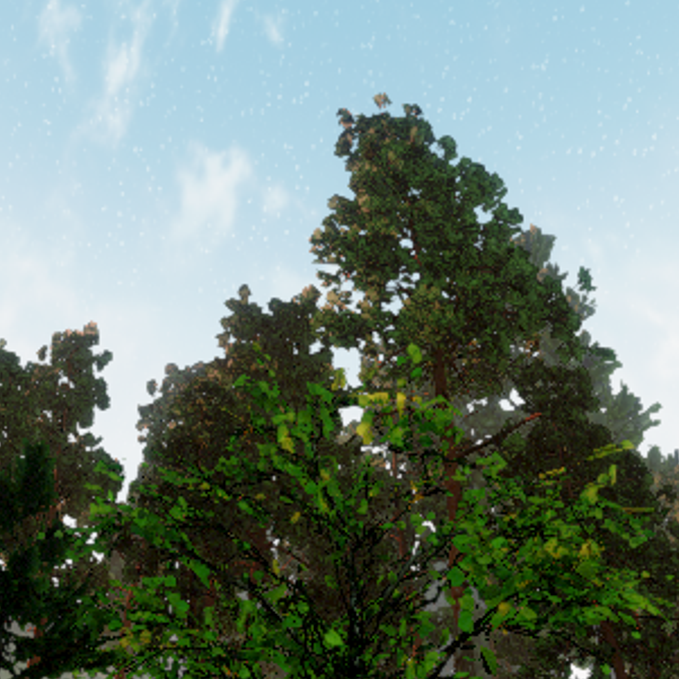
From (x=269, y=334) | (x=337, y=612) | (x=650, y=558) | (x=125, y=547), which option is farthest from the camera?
(x=269, y=334)

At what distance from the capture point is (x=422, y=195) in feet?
192

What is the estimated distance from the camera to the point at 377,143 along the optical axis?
63418 millimetres

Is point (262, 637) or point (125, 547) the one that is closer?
point (262, 637)

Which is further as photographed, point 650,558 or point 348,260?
point 348,260

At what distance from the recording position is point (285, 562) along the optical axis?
7916 centimetres

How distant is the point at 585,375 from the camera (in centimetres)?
5490

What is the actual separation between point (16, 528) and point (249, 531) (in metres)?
17.1

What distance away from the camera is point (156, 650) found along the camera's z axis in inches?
597

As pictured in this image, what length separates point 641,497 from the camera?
4783 cm

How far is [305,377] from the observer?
57.3 m

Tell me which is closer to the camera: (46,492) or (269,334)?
(46,492)

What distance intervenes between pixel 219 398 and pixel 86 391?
1293cm

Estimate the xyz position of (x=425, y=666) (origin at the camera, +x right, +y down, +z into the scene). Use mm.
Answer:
(1112, 4699, 12520)

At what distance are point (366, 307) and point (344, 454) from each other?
35.2 feet

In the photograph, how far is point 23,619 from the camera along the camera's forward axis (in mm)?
21165

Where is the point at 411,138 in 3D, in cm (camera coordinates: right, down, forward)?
(582, -1654, 5893)

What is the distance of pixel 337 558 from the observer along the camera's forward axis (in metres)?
15.6

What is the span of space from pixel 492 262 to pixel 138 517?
43.7 metres

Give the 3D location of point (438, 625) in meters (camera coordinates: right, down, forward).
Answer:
(7.78, 24.11, 73.11)

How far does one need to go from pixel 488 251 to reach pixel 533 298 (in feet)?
25.6

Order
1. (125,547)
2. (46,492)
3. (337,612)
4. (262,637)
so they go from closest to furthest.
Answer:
(262,637)
(46,492)
(125,547)
(337,612)

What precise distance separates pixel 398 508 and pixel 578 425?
2064 centimetres
